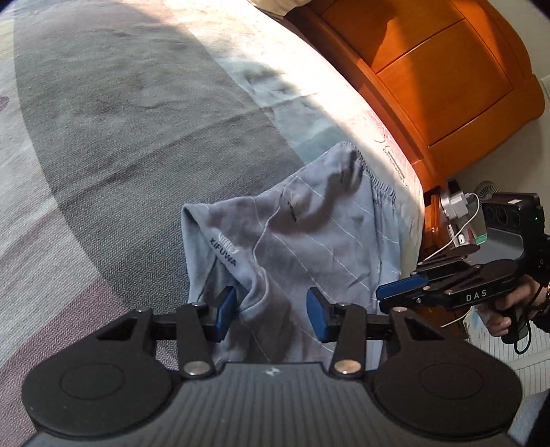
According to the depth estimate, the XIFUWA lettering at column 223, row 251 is seventeen centimetres from the camera.
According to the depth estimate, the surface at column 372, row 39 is fifty-four centimetres from the camera.
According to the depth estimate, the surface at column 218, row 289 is seventeen centimetres from the camera.
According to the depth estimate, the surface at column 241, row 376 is six centimetres from the camera.
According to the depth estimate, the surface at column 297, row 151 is thirty centimetres from the camera.
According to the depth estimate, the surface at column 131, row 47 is nineteen centimetres from the camera.
